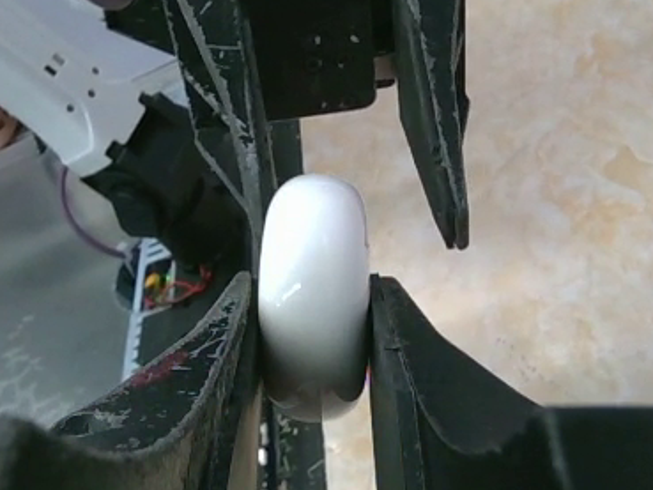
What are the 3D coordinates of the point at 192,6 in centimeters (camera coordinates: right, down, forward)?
(-3.4, -6.0, 17.1)

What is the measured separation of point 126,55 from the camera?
2.652 ft

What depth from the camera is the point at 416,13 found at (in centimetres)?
16.9

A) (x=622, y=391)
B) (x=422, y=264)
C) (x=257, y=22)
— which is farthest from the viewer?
(x=422, y=264)

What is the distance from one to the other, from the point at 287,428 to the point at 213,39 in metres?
0.357

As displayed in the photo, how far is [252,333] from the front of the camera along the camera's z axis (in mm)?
121

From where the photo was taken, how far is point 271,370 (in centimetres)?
12.5

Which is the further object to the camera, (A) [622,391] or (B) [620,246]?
(B) [620,246]

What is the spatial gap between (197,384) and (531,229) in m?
0.419

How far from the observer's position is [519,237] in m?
0.477

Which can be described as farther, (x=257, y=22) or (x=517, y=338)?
(x=517, y=338)

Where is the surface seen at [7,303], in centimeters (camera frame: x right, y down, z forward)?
(-31.2, 5.6, 68.9)

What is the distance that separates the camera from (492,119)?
54.7cm

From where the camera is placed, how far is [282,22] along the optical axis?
206 millimetres

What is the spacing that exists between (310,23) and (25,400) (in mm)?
505

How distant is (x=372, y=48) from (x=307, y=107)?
0.093 ft

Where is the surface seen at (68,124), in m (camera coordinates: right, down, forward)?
(-0.173, -0.081, 0.463)

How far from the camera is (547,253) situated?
46.0 centimetres

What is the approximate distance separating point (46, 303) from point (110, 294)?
0.078 metres

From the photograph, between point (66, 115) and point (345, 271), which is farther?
point (66, 115)

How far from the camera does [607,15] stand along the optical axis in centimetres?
55.5

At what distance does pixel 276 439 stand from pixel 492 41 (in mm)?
379

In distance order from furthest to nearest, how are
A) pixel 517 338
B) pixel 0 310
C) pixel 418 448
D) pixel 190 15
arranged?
pixel 0 310 → pixel 517 338 → pixel 190 15 → pixel 418 448
